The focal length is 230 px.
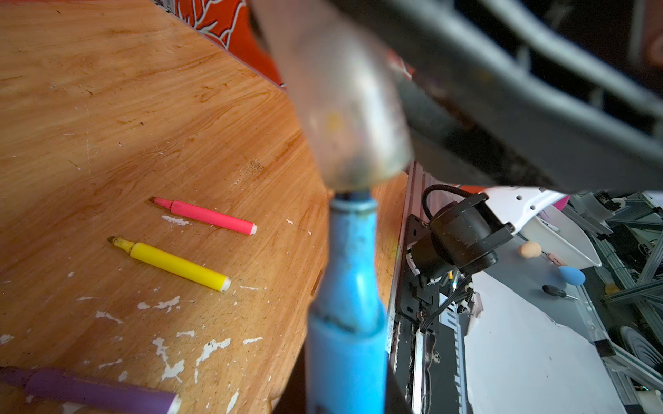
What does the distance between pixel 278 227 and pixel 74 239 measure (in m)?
0.201

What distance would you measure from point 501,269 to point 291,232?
0.464 m

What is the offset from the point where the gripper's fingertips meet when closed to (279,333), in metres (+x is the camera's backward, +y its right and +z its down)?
(-0.160, -0.063, 0.087)

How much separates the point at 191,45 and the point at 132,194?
374mm

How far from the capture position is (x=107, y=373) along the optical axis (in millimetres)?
186

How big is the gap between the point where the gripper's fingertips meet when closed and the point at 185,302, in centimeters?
21.2

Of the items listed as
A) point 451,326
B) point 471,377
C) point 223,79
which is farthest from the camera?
point 223,79

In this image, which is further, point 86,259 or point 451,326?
point 451,326

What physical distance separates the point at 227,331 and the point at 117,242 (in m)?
0.137

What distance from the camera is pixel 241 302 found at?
0.256 m

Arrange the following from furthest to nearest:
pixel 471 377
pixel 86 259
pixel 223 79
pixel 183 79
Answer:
pixel 223 79 → pixel 183 79 → pixel 471 377 → pixel 86 259

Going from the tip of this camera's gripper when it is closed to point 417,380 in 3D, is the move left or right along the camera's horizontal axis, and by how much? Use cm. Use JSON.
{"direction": "right", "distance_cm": 10.1}

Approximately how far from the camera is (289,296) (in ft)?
0.921

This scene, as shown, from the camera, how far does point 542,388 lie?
1.208 feet

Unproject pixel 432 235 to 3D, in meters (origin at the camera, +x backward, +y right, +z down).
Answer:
(-0.356, 0.146, 0.052)

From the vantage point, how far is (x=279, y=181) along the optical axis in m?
0.379

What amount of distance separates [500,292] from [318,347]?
1.788 feet

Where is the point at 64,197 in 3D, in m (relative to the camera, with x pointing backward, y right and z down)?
(-0.241, -0.283, -0.001)

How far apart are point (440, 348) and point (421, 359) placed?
1.55 inches

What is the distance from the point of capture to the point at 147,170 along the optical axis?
0.295 metres

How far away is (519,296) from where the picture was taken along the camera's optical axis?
1.572ft

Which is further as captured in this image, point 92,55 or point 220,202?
point 92,55

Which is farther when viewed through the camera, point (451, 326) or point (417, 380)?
point (451, 326)

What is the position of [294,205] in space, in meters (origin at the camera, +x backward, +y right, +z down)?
(-0.363, -0.067, 0.009)

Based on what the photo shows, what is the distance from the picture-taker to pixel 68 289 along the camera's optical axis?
0.204 meters

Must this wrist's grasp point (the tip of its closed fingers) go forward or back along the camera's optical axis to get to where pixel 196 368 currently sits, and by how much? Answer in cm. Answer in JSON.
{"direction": "forward", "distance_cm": 11.6}

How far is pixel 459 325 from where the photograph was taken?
0.367m
